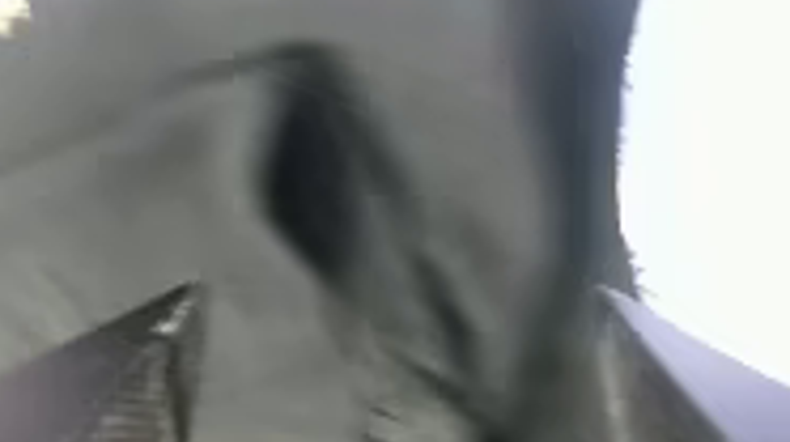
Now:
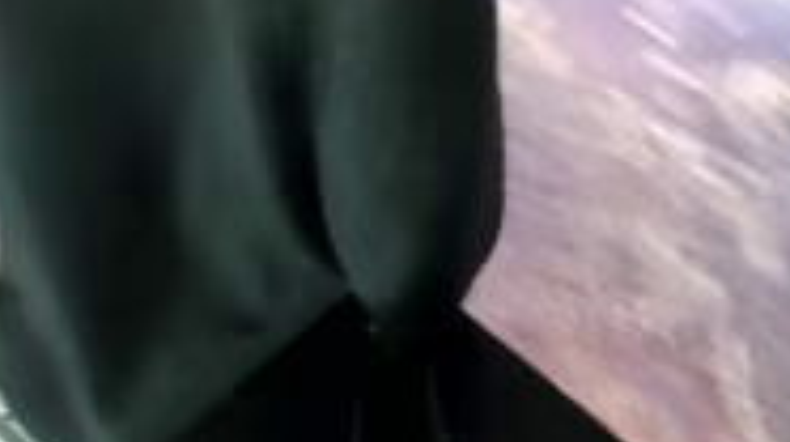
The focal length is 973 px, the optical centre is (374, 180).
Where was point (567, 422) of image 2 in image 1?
on the gripper
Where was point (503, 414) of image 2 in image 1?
on the gripper
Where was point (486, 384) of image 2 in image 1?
on the gripper
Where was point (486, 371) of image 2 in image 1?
on the gripper
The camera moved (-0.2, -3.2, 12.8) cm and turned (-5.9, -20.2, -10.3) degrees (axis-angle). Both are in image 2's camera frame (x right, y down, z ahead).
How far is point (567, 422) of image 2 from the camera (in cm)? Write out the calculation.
In image 1: it moves with the camera, so can't triangulate
Estimated depth ≈ 11.5 cm
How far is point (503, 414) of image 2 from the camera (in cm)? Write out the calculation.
In image 1: it moves with the camera, so can't triangulate
Estimated depth ≈ 11.5 cm
